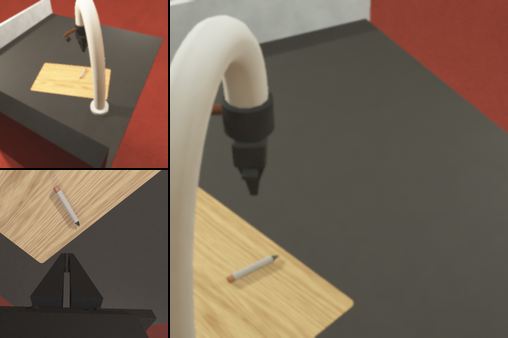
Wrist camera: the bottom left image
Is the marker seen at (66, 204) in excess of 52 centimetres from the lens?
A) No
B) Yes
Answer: A
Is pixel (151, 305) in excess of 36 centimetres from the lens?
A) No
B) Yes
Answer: B
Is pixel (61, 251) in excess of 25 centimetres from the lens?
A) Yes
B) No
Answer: A
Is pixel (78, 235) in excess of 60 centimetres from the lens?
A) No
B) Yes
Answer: A
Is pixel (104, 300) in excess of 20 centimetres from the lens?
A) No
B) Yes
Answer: B
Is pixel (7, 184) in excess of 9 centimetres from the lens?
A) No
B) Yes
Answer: B
